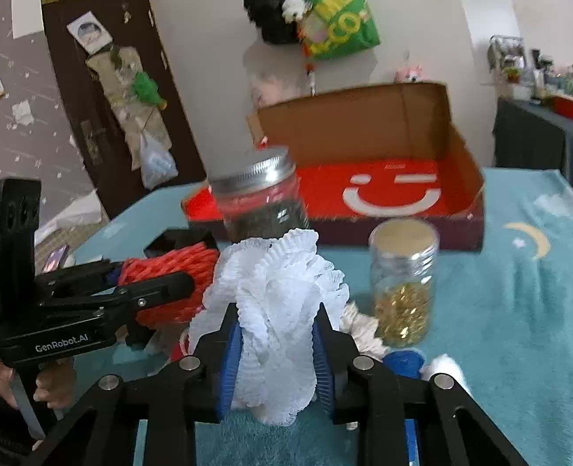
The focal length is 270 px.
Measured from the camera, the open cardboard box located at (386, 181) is 38.6cm away.
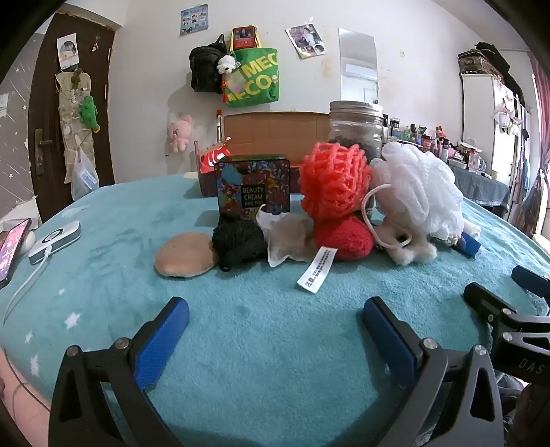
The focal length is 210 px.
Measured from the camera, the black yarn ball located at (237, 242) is 13.6cm away.
